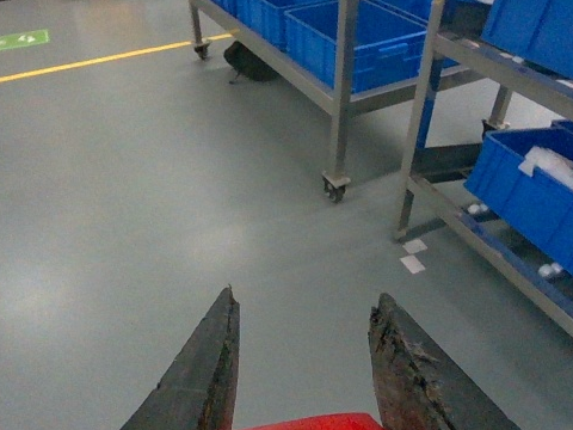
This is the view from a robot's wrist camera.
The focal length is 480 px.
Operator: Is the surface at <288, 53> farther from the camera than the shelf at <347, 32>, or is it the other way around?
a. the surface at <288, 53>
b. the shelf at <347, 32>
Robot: a
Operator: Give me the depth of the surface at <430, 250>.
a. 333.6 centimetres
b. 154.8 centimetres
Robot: b
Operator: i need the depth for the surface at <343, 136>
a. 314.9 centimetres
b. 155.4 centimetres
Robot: b
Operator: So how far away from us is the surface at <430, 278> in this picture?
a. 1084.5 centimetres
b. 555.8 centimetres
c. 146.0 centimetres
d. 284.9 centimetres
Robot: c
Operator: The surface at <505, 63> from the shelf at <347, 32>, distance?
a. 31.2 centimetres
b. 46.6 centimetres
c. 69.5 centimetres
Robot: b
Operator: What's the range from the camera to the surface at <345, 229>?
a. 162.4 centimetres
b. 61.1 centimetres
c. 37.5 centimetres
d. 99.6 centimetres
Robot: a
